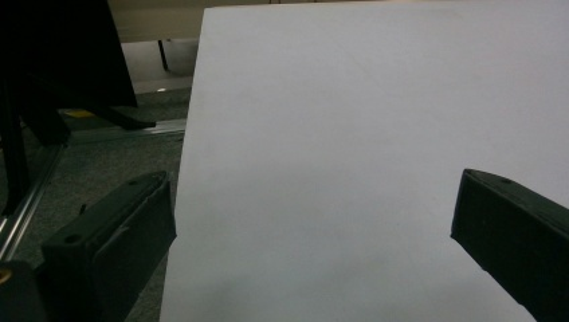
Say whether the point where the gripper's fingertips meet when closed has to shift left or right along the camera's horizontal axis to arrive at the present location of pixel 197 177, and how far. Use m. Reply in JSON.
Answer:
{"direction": "left", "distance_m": 0.066}

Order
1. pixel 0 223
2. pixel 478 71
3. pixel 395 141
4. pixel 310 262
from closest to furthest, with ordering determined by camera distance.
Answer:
pixel 310 262 < pixel 395 141 < pixel 478 71 < pixel 0 223

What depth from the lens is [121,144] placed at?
100.1cm

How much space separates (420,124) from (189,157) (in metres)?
0.180

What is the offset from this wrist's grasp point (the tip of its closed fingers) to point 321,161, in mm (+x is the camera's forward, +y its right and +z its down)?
(89, 16, -7)

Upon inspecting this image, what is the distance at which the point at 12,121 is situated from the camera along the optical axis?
779 millimetres

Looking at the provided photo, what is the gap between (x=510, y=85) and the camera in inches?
10.80

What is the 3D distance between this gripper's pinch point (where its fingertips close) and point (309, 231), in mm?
61

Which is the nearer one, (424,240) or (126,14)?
(424,240)

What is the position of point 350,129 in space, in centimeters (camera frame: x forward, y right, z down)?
(22.8, 5.2, -2.5)

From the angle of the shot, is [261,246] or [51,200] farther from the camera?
[51,200]

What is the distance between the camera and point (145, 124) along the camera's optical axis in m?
1.052

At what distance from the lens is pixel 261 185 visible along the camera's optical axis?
0.187m

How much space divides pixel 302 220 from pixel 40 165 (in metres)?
1.067

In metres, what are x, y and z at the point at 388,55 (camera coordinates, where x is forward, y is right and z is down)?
(0.314, 0.112, -0.114)

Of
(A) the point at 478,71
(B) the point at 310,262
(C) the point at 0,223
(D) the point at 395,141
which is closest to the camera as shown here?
(B) the point at 310,262

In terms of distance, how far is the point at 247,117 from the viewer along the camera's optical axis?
0.234m

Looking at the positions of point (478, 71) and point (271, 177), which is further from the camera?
point (478, 71)

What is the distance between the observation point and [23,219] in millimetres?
768

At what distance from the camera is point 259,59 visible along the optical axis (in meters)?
0.302

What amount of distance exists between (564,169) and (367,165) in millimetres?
133

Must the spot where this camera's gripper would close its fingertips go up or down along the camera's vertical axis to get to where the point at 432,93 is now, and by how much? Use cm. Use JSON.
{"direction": "up", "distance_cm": 7.0}

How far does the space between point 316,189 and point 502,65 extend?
0.874 ft

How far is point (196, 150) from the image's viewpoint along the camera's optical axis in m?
0.207

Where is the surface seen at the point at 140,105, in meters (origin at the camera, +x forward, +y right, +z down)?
(1.140, -0.568, -0.220)

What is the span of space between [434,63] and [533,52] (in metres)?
0.118

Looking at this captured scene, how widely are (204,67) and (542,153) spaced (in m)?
0.290
